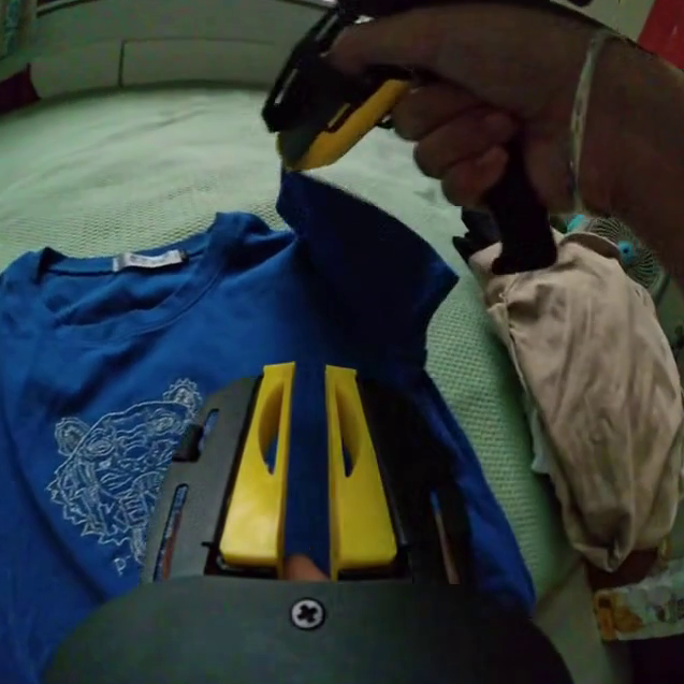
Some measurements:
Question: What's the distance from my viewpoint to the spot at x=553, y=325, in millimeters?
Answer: 305 millimeters.

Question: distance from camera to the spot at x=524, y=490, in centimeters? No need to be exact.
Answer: 30 centimeters.

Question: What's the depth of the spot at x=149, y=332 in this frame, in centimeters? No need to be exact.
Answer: 27 centimeters.

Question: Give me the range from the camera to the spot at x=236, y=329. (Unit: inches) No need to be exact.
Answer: 12 inches.

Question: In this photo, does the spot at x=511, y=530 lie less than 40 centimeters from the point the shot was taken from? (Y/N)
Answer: Y.

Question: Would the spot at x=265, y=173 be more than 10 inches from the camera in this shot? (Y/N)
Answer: Y.

